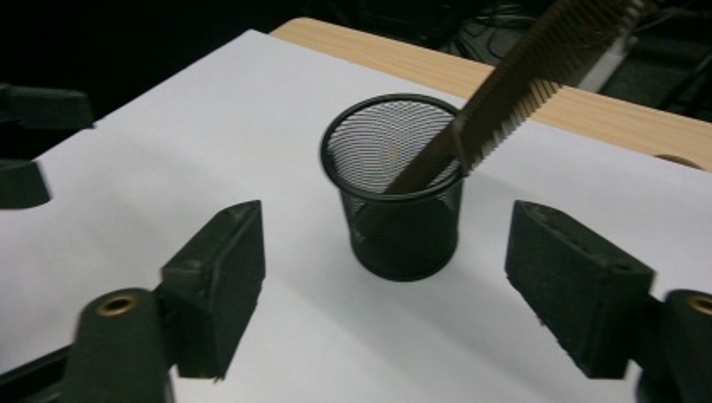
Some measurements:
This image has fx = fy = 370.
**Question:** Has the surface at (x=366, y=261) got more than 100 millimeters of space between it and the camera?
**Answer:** Yes

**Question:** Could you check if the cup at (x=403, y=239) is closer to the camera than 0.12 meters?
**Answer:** No

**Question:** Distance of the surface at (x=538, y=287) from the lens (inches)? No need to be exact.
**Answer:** Approximately 3 inches.

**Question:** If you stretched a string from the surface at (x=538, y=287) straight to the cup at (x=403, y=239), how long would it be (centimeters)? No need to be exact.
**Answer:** Somewhere around 14 centimeters.

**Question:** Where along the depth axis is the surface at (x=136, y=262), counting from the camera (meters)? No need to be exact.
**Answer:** Roughly 0.30 meters.

